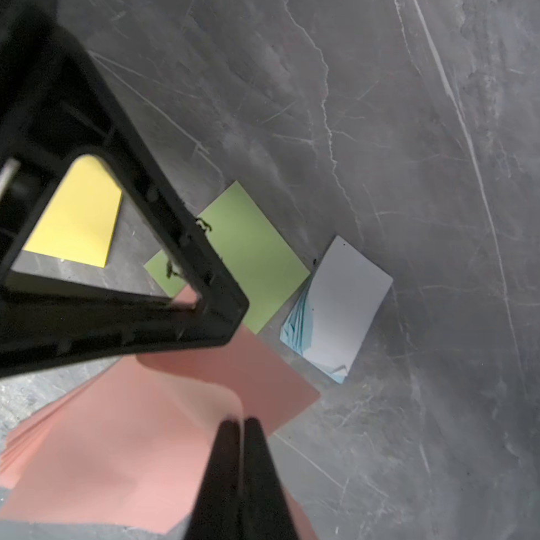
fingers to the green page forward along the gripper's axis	0.142 meters
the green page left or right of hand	right
